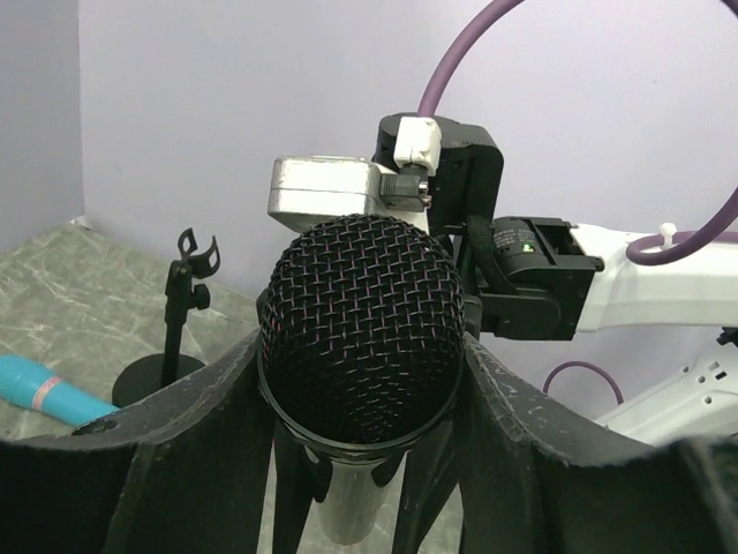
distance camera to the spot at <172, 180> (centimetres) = 77
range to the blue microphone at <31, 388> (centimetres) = 52
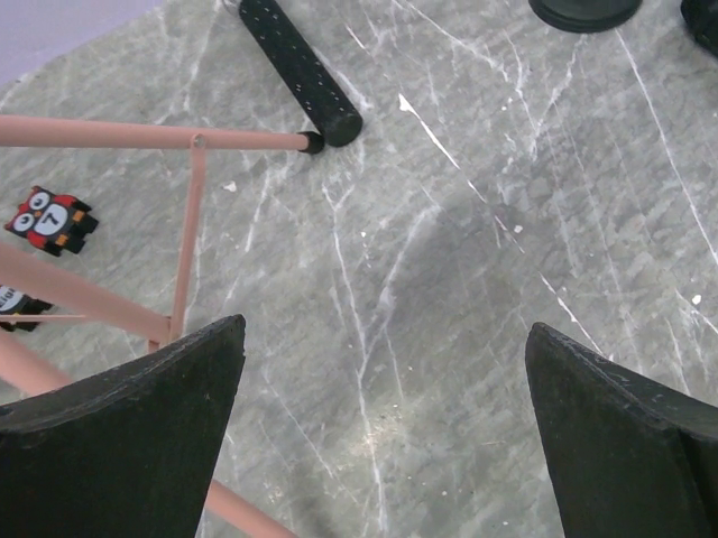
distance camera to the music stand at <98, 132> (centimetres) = 26
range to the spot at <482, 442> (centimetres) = 33
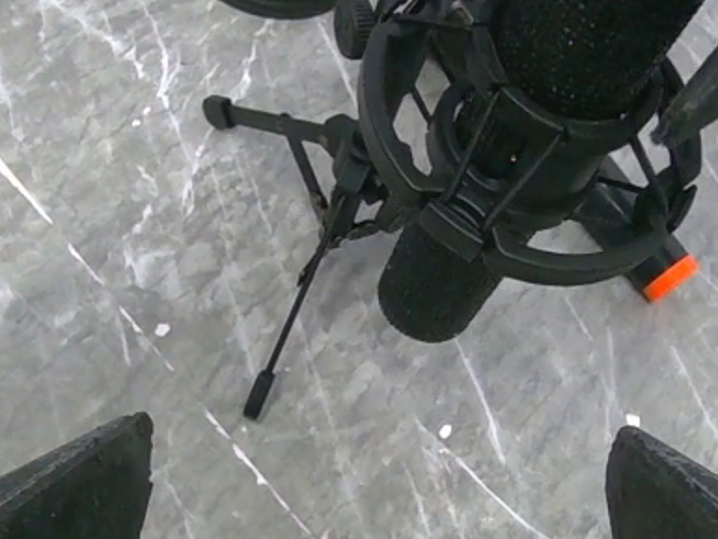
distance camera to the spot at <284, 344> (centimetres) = 39
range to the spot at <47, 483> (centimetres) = 11
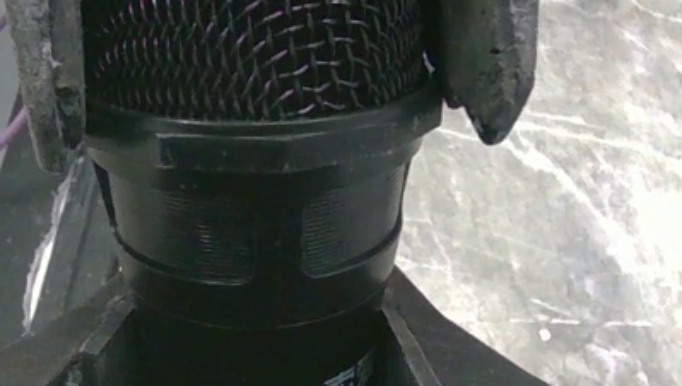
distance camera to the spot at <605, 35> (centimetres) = 56
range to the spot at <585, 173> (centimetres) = 50
